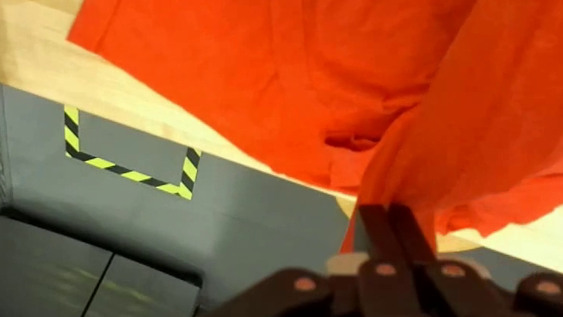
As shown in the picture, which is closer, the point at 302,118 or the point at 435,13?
the point at 435,13

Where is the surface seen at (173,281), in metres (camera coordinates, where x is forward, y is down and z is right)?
(2.330, 0.508, -0.448)

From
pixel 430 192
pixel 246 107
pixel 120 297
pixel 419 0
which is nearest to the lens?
pixel 430 192

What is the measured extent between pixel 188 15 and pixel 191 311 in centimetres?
203.7

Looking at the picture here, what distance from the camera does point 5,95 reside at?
6.327 feet

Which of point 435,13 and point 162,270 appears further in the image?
point 162,270

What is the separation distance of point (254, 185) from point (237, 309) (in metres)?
1.868

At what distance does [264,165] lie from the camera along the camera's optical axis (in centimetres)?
49.7

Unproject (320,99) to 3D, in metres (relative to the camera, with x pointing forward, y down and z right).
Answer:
(0.427, -0.044, 0.030)

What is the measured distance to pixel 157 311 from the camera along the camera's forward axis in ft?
7.312

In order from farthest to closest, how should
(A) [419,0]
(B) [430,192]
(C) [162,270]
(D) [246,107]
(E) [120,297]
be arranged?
(C) [162,270], (E) [120,297], (D) [246,107], (A) [419,0], (B) [430,192]

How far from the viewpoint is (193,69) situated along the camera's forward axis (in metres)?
0.436

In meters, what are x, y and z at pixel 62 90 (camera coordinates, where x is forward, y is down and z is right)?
(0.474, -0.056, -0.181)

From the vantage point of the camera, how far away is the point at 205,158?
1.933 metres

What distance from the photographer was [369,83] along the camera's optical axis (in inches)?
16.12

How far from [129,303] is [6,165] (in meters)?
0.713

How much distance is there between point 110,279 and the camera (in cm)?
224.3

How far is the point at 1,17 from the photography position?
43.6 centimetres

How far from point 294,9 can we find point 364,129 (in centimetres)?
10.8

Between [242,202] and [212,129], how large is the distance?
62.32 inches

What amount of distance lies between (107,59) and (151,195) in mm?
1742

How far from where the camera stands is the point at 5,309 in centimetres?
205.1

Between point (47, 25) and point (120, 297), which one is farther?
point (120, 297)
